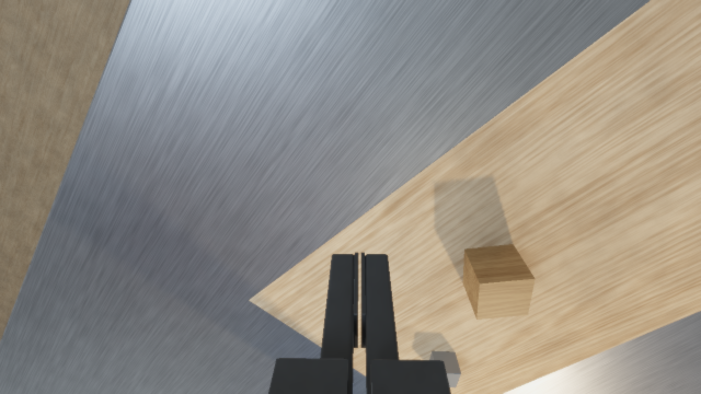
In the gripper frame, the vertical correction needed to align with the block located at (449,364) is 30 centimetres down.
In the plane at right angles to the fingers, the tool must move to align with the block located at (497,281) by 13 centimetres to the right and 13 centimetres down.
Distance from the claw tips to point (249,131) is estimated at 19 centimetres.
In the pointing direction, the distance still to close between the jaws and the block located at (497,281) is 13 centimetres.
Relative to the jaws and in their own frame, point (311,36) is 4 centimetres to the left, 7 centimetres up and 17 centimetres forward.
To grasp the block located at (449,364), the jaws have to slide right.
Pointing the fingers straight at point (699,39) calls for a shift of 25 centimetres to the right and 7 centimetres up.
